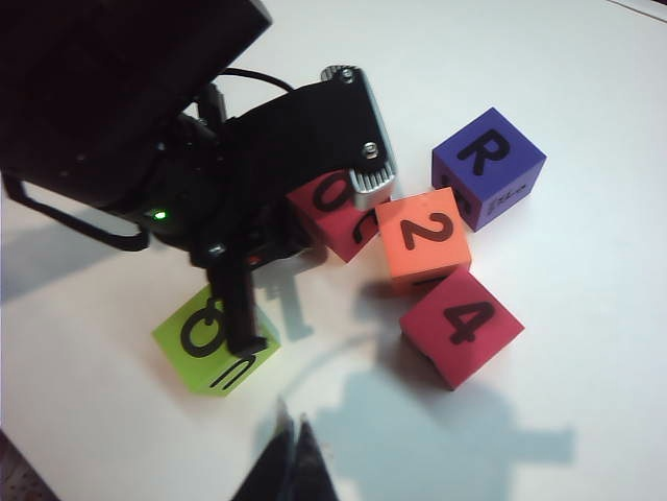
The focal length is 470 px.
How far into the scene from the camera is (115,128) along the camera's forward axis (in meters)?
0.164

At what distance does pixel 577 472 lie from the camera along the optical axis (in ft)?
0.926

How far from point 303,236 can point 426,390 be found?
13.0 centimetres

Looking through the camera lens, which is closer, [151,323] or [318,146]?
[318,146]

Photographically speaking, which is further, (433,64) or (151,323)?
(433,64)

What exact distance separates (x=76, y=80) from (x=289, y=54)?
0.303m

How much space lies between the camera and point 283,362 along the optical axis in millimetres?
333

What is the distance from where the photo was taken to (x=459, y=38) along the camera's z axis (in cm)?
39.9

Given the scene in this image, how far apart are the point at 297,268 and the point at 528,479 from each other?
0.203 metres

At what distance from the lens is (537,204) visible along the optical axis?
340mm

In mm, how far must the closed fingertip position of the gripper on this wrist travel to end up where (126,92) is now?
123

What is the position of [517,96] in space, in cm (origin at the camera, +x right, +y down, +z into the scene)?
(13.9, -11.9, 37.2)

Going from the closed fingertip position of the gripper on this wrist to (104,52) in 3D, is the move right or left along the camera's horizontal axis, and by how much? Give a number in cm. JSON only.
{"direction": "left", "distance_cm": 6.3}

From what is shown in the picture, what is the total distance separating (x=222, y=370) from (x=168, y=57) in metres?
0.196

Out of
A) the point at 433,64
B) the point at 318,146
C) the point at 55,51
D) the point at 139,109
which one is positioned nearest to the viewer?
the point at 55,51

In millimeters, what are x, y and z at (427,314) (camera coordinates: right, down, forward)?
(52, 39, 278)

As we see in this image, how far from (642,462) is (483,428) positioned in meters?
0.091

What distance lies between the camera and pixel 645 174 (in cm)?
33.4

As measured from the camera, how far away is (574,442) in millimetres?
288

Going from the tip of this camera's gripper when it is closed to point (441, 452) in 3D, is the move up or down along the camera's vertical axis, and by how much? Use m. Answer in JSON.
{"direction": "down", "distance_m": 0.090}

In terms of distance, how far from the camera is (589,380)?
0.297m

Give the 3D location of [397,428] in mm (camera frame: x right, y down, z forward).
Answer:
(37, 116, 307)

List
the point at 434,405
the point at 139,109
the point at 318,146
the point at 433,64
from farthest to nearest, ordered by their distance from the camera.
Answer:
the point at 433,64 > the point at 434,405 > the point at 318,146 > the point at 139,109

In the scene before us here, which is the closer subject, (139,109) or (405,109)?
(139,109)

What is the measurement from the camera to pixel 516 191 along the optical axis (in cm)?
31.8

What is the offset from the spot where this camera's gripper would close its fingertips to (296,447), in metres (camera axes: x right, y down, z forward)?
(0.001, 0.000, -0.006)

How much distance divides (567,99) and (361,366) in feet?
0.834
